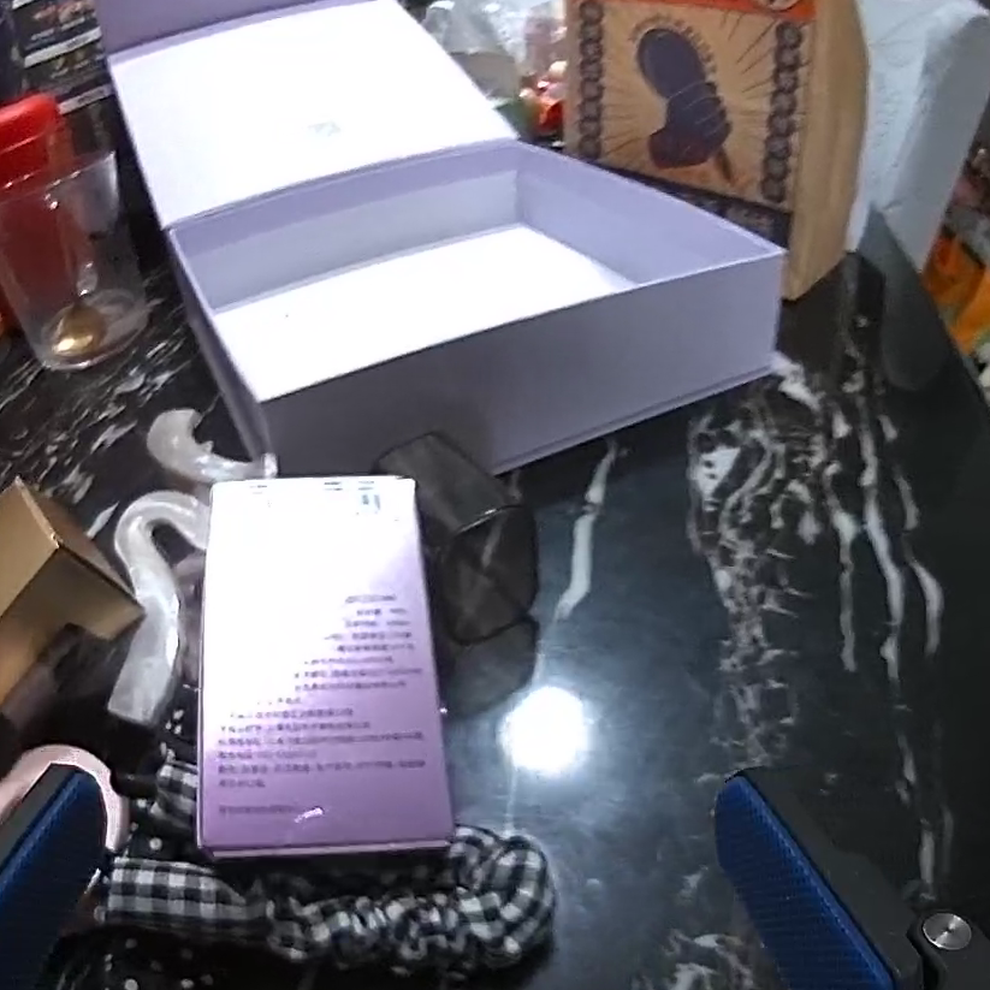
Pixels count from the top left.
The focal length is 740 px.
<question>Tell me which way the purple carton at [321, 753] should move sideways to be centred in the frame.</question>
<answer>right</answer>
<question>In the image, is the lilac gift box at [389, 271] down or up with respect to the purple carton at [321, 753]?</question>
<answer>up</answer>
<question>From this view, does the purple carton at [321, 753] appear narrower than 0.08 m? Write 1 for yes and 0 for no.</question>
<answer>1</answer>
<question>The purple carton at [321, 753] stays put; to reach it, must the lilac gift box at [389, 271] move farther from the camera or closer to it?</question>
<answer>closer</answer>
